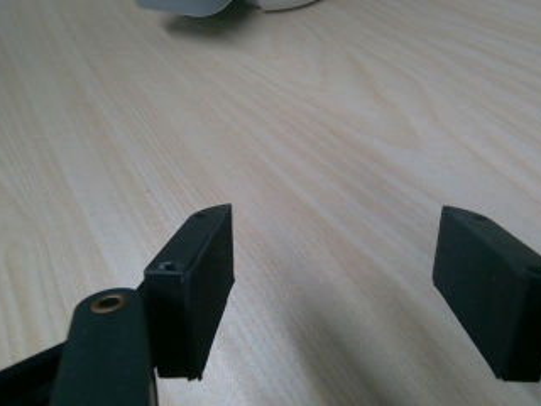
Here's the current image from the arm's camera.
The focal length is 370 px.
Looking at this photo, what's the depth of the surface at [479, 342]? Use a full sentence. The surface at [479, 342] sits 7.4 cm from the camera.
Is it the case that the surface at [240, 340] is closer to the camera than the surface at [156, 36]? yes
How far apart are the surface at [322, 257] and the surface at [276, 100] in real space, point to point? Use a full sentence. In the real scene, the surface at [322, 257] and the surface at [276, 100] are separated by 8.6 cm, point to point.
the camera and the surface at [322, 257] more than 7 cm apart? yes
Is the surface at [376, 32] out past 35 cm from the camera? no
